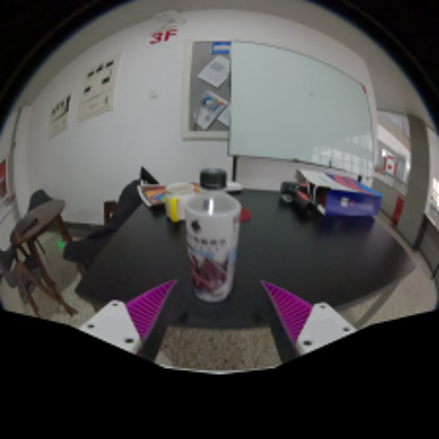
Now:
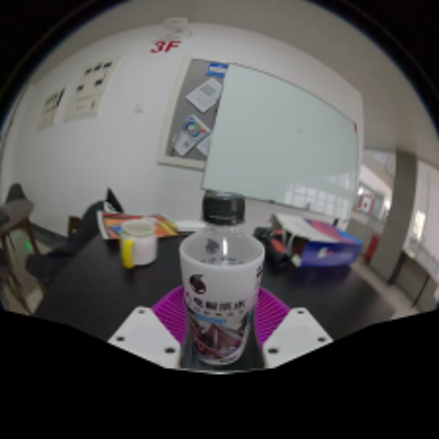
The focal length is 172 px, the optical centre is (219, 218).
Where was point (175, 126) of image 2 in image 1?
[193, 103]
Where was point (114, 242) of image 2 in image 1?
[157, 207]
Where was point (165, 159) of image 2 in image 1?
[190, 134]
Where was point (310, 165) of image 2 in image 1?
[327, 125]
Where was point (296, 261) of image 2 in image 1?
[321, 210]
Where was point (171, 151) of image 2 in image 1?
[194, 127]
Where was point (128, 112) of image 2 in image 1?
[144, 99]
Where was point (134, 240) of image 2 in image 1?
[177, 197]
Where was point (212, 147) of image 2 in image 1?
[233, 118]
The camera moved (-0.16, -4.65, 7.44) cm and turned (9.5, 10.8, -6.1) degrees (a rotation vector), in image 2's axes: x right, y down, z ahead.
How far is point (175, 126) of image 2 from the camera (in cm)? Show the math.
Same point in image 1: (193, 103)
Lens distortion: too large to triangulate
Depth by eye ≈ 116.6 cm
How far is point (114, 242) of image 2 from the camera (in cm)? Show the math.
Same point in image 1: (157, 207)
Lens distortion: too large to triangulate
Depth by eye ≈ 42.6 cm
